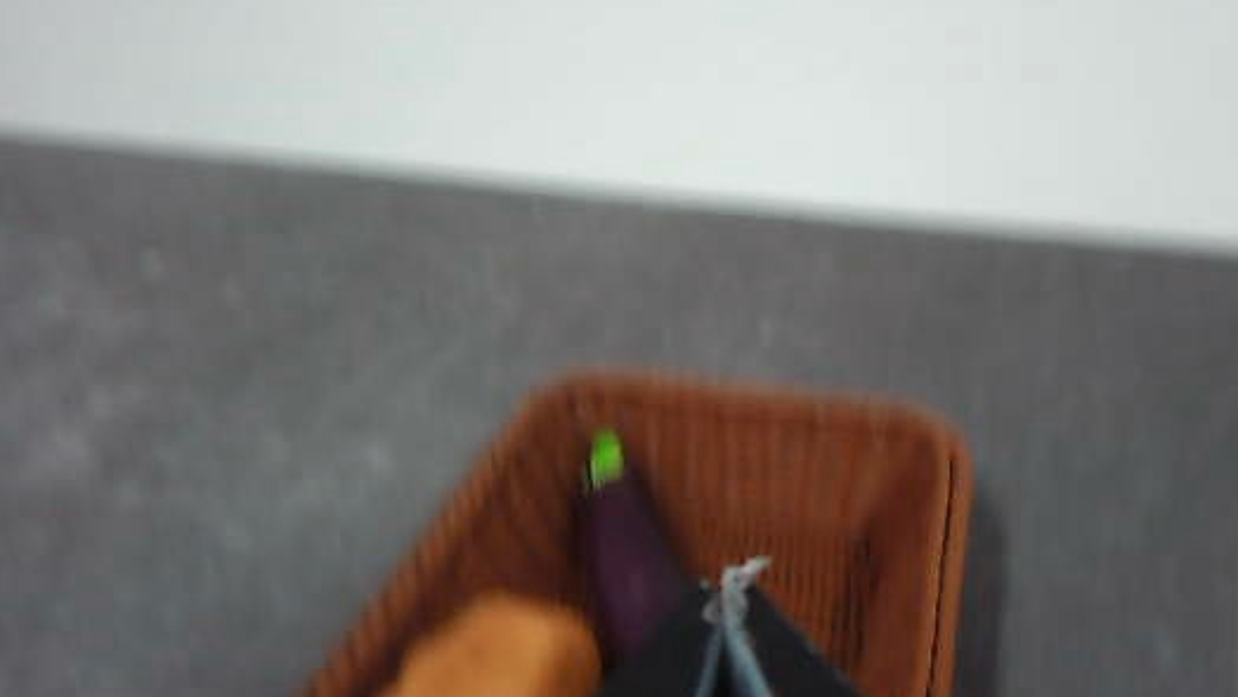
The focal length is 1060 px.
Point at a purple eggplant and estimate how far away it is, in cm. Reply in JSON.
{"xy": [641, 582], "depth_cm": 38.9}
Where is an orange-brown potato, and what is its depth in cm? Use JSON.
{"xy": [485, 686], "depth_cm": 32.5}
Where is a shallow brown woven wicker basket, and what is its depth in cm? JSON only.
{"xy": [846, 487], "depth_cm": 47.0}
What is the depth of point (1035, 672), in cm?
42.5
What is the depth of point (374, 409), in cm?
56.5
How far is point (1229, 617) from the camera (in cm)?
45.1
